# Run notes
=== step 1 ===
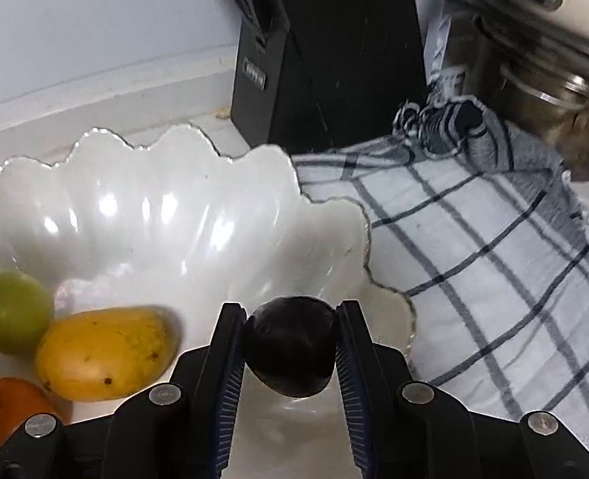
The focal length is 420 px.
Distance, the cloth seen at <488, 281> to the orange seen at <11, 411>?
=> 29.1 cm
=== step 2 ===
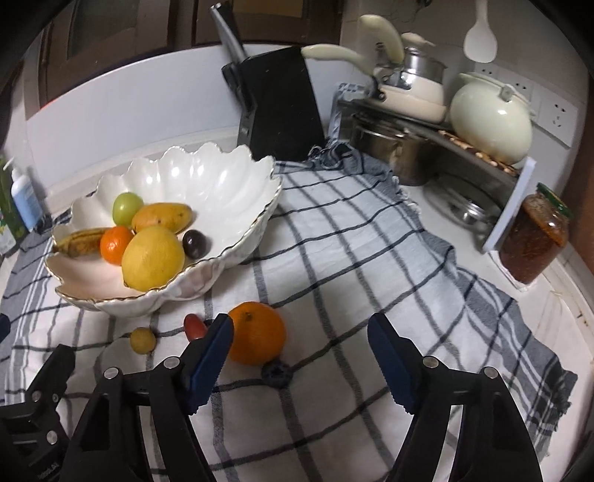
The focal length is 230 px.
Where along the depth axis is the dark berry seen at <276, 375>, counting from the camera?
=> 14.1 cm
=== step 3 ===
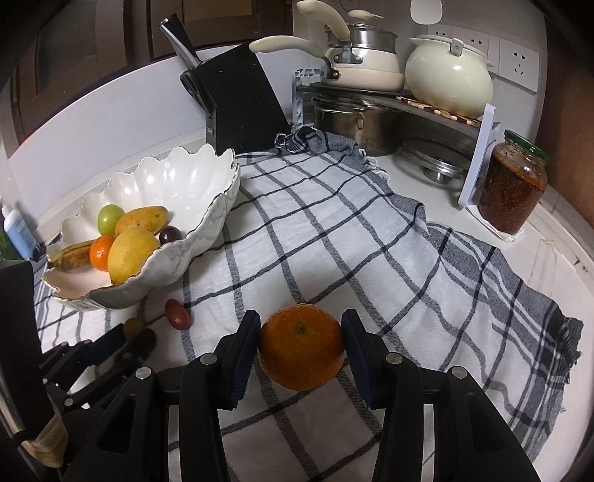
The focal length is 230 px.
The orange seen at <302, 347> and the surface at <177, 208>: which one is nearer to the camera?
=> The orange seen at <302, 347>
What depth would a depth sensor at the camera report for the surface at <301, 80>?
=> 39.2 cm
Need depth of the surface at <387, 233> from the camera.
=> 24.0 cm
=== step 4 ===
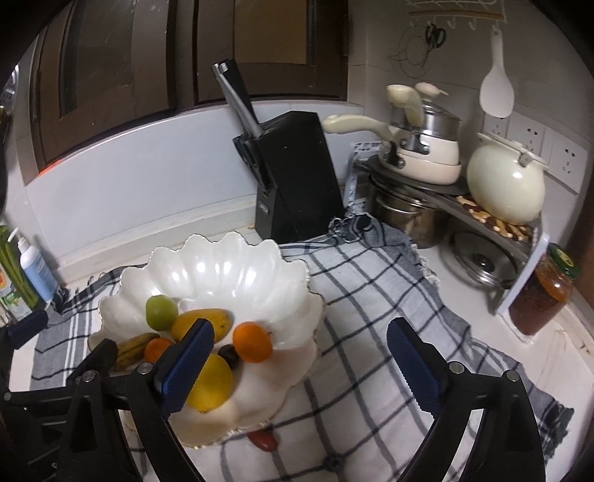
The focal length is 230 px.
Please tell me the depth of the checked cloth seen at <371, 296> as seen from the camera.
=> 32.5 cm
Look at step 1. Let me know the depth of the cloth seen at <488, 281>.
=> 26.5 cm
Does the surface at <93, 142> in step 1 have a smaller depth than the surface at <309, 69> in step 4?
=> Yep
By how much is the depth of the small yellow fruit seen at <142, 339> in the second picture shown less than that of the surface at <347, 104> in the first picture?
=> 18.1 cm
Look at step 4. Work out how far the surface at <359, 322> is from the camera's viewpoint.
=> 29.0 cm
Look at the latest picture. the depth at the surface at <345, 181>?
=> 48.2 cm
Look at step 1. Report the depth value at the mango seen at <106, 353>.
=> 18.1 cm
